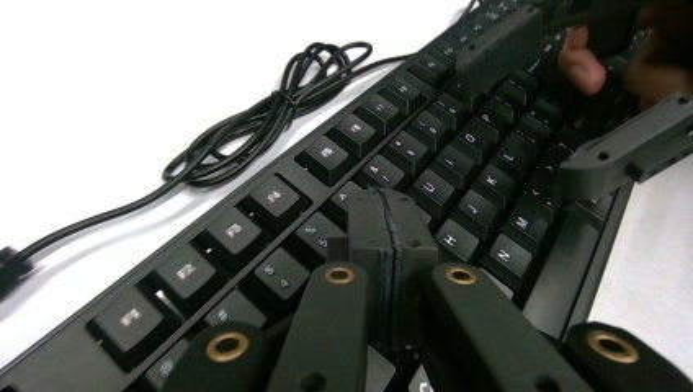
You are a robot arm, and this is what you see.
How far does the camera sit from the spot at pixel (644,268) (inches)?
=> About 6.4 inches
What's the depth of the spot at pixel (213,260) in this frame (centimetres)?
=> About 11.5 centimetres
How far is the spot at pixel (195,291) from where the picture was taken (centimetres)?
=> About 10.6 centimetres
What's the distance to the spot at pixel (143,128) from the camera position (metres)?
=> About 0.163 metres
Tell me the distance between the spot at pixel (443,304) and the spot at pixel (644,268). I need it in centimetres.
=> About 15.6 centimetres
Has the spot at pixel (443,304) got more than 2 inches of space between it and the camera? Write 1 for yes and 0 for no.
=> 1
